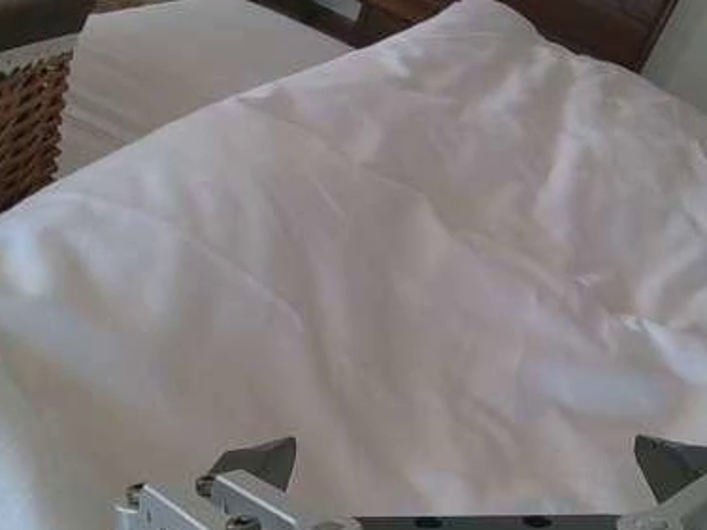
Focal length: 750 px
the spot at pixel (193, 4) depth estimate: 1.495 metres
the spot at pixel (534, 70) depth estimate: 1.153 metres
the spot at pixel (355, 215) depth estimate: 0.433 metres
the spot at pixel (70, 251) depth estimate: 0.312 metres
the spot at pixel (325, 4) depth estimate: 3.565 metres
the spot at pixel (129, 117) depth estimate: 0.931 metres
